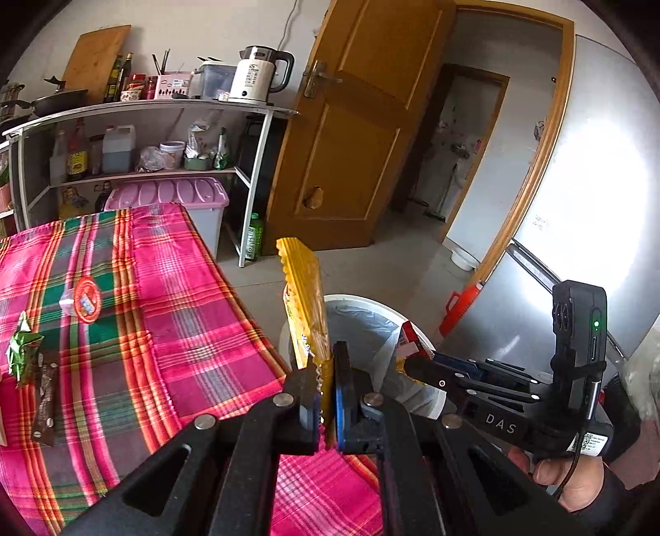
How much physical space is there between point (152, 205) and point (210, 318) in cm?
30.1

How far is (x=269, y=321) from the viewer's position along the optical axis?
957mm

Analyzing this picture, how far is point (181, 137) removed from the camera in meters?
0.95

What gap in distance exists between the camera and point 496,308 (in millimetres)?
569

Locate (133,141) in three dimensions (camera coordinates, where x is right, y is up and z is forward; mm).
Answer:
(-824, 606, 717)

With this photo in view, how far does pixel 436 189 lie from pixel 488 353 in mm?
3164

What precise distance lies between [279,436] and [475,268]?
7.485 feet

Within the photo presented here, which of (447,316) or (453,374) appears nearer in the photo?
(453,374)

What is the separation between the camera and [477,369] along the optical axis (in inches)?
7.02

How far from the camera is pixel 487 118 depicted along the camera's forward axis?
2106 millimetres

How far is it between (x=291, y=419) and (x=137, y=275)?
28.1cm

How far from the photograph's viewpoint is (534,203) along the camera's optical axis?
0.45m

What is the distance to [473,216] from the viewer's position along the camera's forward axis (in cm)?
206.3

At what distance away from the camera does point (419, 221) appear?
9.162ft

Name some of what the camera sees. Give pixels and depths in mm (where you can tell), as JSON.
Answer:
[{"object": "red-lidded cup", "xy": [84, 303]}, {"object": "yellow snack bag", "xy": [305, 300]}, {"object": "wooden door", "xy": [351, 123], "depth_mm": 1026}, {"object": "pink-lidded box", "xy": [177, 198]}, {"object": "shelf rack", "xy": [148, 175], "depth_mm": 832}, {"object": "bin", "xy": [371, 303], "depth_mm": 412}]

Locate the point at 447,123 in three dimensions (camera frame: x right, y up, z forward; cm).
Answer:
(153.8, 202.9, 248.6)

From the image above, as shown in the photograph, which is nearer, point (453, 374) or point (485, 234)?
point (453, 374)

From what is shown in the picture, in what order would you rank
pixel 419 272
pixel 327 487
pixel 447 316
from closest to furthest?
pixel 327 487, pixel 447 316, pixel 419 272
